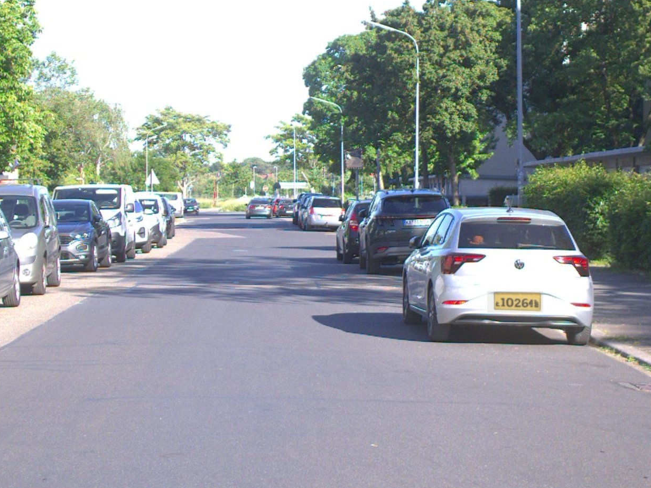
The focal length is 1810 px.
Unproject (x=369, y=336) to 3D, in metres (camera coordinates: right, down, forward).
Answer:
(0.47, 1.00, 19.80)

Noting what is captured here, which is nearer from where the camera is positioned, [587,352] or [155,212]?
[587,352]

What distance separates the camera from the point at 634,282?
1164 inches

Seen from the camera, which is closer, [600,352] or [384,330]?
[600,352]

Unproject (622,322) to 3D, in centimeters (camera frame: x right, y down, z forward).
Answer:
(347, 91, 2127)

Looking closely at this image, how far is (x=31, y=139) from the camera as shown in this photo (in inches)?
1917

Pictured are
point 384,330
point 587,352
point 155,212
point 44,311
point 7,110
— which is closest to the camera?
point 587,352

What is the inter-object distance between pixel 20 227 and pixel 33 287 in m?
0.90

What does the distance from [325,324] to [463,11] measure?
58.7 meters

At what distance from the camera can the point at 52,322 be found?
21.9m

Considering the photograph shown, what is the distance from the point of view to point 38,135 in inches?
1910

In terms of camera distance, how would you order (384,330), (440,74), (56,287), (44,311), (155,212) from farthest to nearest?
1. (440,74)
2. (155,212)
3. (56,287)
4. (44,311)
5. (384,330)

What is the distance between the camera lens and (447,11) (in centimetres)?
7933

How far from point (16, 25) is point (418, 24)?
32.4m

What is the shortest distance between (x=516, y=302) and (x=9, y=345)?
17.2 ft

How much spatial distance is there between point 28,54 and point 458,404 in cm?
3683

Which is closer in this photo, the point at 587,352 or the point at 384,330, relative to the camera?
the point at 587,352

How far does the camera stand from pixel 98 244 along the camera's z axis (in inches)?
1479

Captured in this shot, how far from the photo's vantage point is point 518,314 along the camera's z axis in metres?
18.7

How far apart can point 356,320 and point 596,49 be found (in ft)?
187

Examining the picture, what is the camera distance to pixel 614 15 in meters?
79.8

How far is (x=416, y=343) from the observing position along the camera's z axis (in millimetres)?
19080

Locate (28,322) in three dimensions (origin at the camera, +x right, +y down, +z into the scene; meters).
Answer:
(-3.61, 0.95, 21.94)
